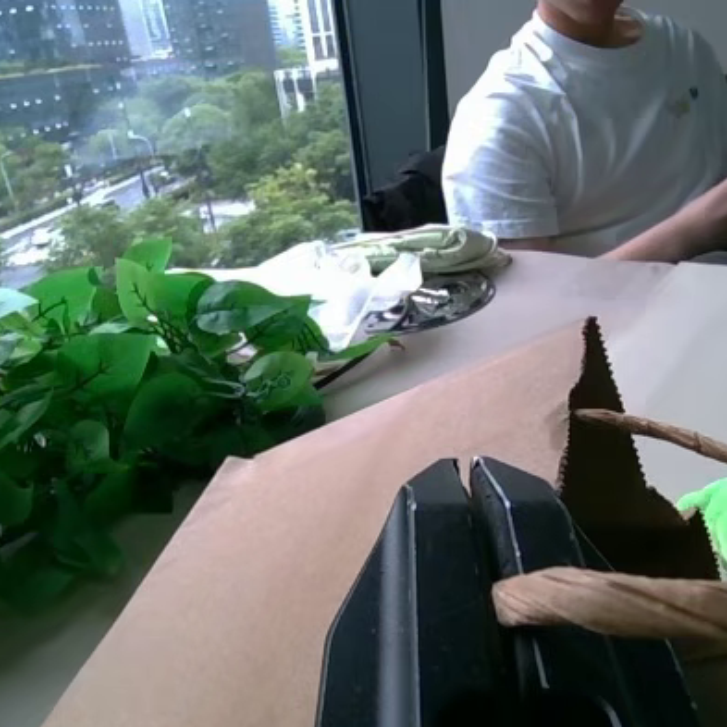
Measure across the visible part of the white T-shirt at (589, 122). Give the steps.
True size ≈ 41.3 cm
Opposite edges: (448, 205), (712, 51)
Size in pixels = √((712 - 448)² + (205 - 51)²) = 306 px
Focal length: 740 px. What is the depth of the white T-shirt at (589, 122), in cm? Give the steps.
Depth = focal length · true size / size in pixels = 740 · 41.3 / 306 = 99.9 cm
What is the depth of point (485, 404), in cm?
15.7
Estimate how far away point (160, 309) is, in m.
0.465
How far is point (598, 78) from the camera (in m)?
0.913
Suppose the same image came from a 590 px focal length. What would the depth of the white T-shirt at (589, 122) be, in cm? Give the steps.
Depth = focal length · true size / size in pixels = 590 · 41.3 / 306 = 79.6 cm
